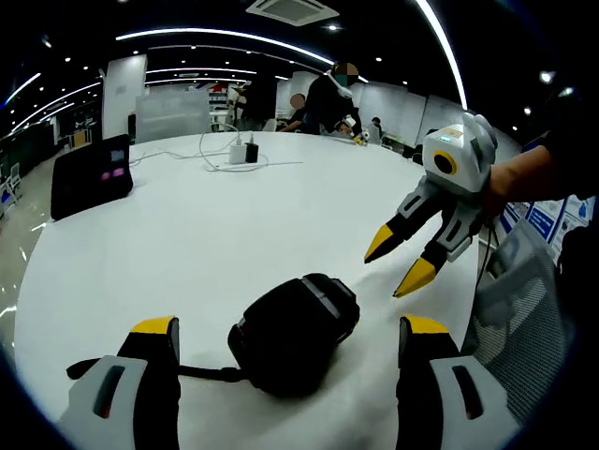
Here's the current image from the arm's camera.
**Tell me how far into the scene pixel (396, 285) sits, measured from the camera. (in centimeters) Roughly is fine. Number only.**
23

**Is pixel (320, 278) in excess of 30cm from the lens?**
No

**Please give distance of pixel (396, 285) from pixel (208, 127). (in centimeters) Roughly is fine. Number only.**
119

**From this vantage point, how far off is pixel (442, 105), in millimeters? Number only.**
3485

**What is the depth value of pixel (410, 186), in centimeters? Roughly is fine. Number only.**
68

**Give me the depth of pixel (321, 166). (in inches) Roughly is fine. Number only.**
25

